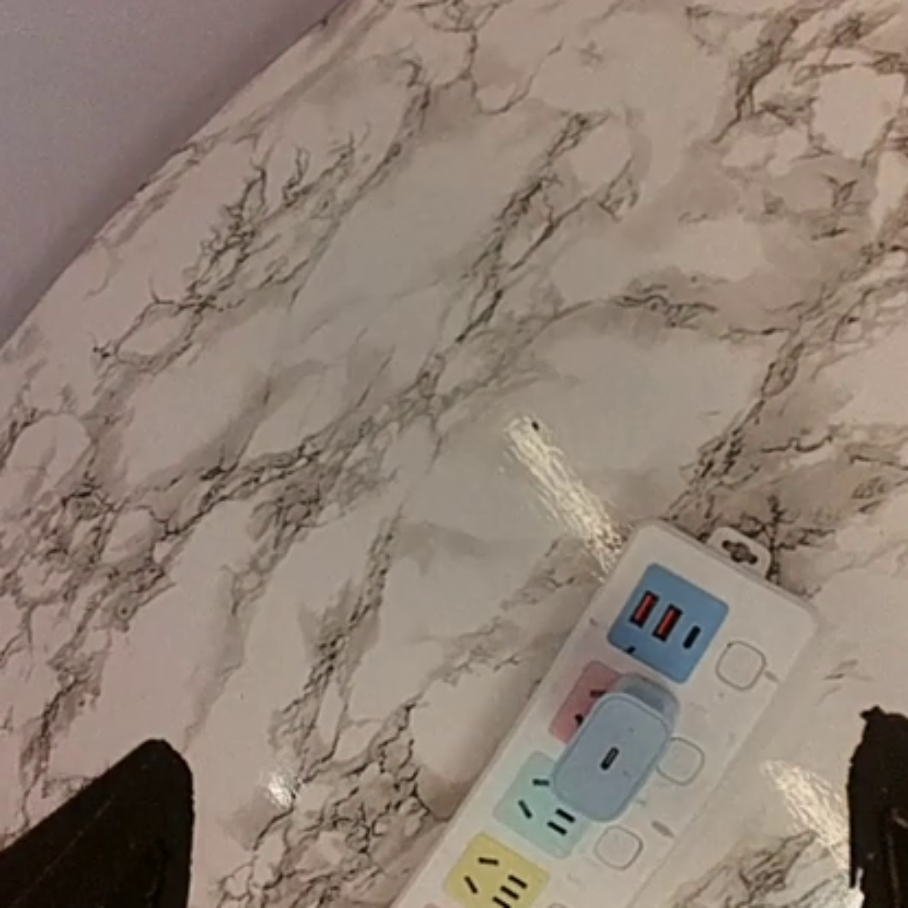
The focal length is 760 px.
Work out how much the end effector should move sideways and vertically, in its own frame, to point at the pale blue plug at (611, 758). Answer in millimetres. Right: 34 mm, down: 107 mm
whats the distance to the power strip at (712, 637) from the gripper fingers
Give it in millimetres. 181 mm
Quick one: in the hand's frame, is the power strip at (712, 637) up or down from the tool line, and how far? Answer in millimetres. Down: 98 mm
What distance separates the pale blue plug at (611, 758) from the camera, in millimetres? 219 mm
